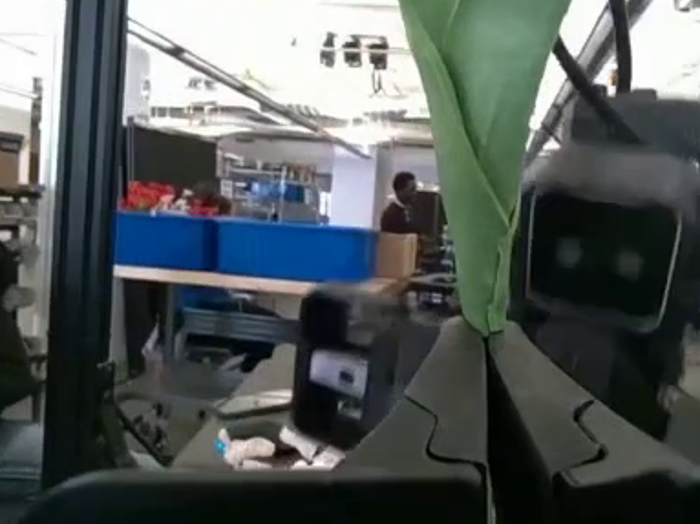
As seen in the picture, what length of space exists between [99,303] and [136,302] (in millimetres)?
2737

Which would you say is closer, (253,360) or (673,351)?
(673,351)

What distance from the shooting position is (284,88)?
450.1cm

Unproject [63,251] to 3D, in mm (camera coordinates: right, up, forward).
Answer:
(-218, 9, 481)

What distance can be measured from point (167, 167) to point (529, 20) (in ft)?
13.050

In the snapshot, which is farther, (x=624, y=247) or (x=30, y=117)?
(x=30, y=117)

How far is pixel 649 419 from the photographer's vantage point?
164 millimetres

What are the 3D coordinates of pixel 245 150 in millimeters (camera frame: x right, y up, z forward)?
(-770, 846, 4575)

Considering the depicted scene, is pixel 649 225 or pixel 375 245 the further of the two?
pixel 375 245

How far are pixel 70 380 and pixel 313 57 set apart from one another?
14.138ft

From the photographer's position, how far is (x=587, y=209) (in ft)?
0.555

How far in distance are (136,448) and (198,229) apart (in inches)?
71.24

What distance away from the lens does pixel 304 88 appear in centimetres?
449.9

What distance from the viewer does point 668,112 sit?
0.204m

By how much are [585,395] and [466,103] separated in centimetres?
5.6

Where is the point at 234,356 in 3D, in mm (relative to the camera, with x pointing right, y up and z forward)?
(-557, -470, 3025)

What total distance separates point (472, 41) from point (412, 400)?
0.064 m

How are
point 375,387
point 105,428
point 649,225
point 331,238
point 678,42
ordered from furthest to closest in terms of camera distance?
1. point 678,42
2. point 331,238
3. point 105,428
4. point 375,387
5. point 649,225

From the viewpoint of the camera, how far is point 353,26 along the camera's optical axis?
4432mm

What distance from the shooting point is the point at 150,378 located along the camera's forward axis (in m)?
2.952

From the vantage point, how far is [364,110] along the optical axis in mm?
4496

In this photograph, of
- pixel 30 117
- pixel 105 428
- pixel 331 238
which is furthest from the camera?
pixel 30 117

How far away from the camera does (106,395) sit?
492 millimetres
